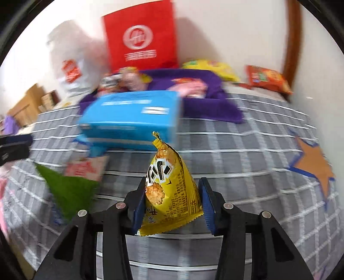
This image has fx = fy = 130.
Is the grey checked bed cover at (247, 150) or is the yellow snack packet at (169, 189) the farther one from the camera? grey checked bed cover
Find out if the point at (264, 64) is farther than 7.7 inches from the camera
Yes or no? yes
What is the distance between the camera and the point at (143, 162), in inches? Number only. 7.1
